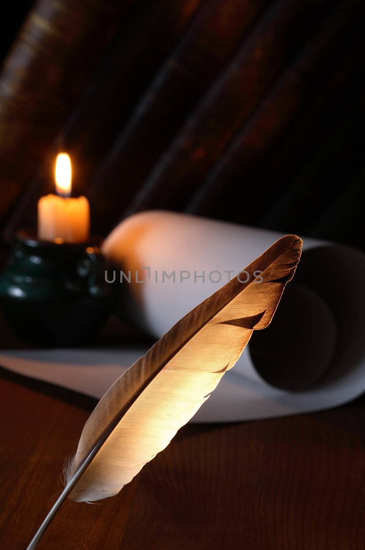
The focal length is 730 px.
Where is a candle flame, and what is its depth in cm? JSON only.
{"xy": [63, 174], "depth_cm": 33.3}
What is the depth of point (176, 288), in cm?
32.9
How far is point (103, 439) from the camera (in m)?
0.218
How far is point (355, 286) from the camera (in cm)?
31.8
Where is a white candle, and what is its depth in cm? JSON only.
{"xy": [63, 210], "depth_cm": 33.1}
